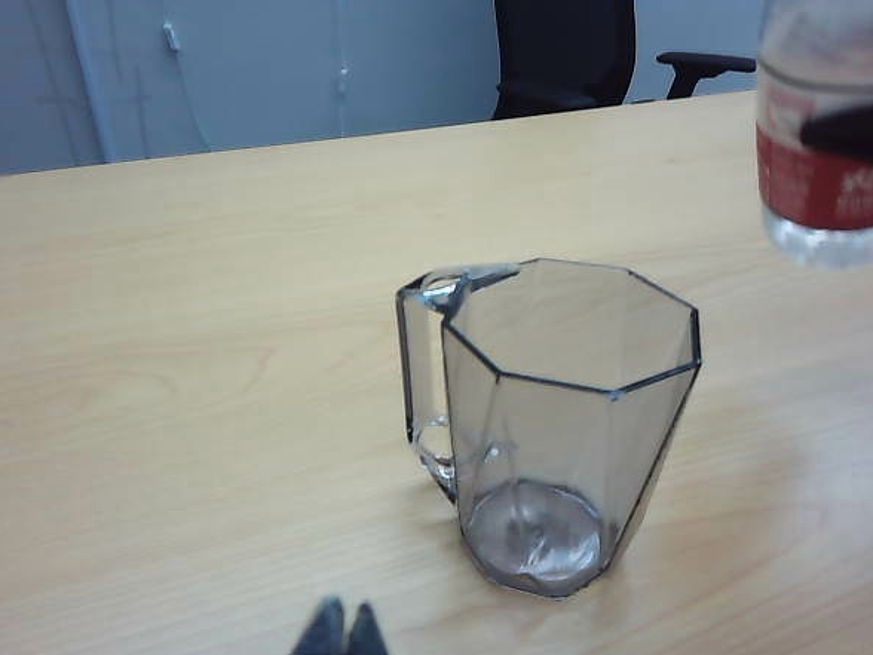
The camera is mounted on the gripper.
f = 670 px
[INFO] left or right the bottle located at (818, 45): right
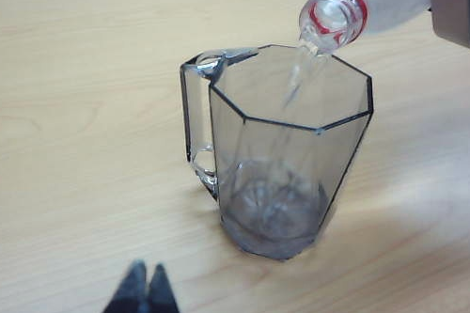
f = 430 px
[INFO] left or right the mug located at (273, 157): right
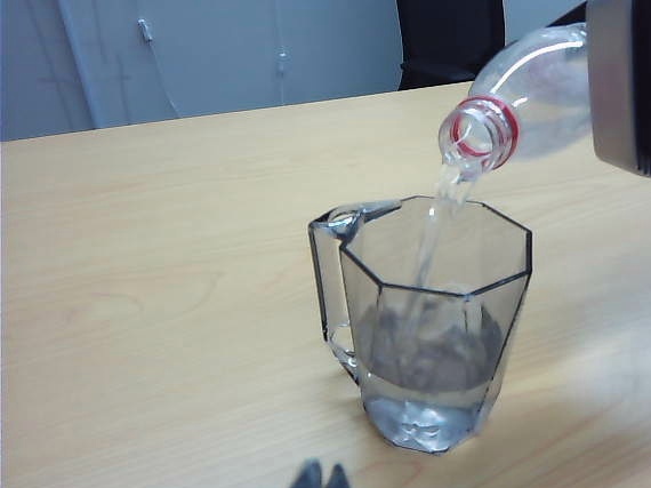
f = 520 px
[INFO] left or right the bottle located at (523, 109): right
